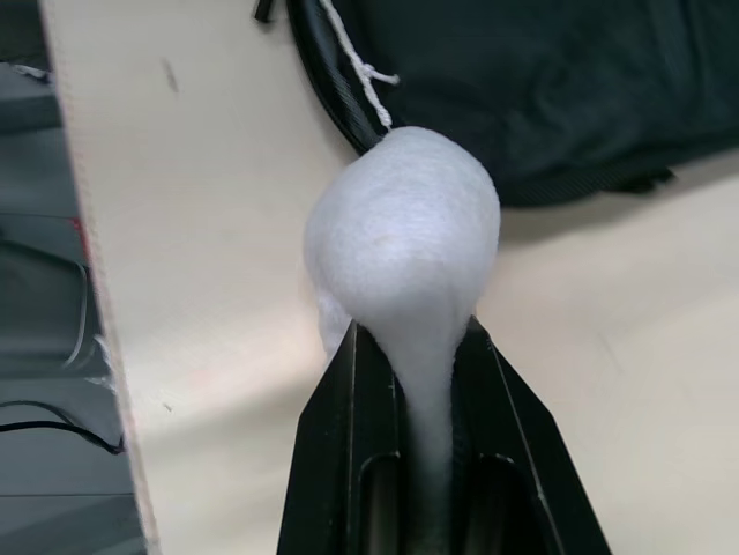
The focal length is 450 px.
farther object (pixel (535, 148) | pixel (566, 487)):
Pixel (535, 148)
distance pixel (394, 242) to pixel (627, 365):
107 millimeters
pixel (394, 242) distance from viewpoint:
66 millimeters
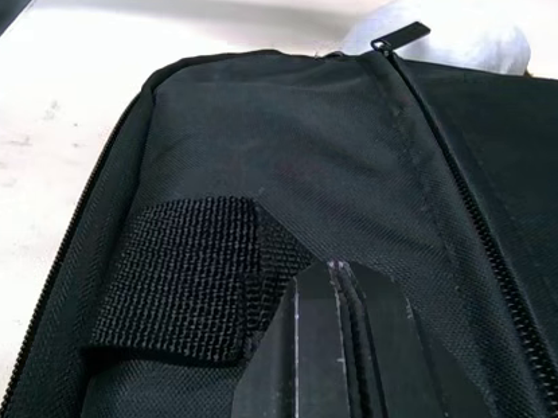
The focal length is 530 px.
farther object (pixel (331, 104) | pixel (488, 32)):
Pixel (488, 32)
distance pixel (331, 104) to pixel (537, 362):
96 millimeters
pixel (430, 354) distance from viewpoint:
65 millimeters
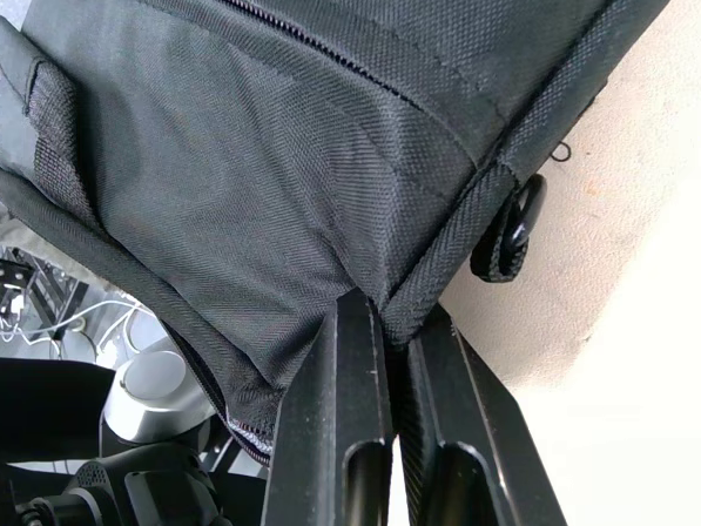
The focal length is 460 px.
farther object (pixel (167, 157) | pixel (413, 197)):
Pixel (167, 157)
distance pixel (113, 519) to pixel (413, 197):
320 millimeters
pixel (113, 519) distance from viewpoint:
289 millimeters
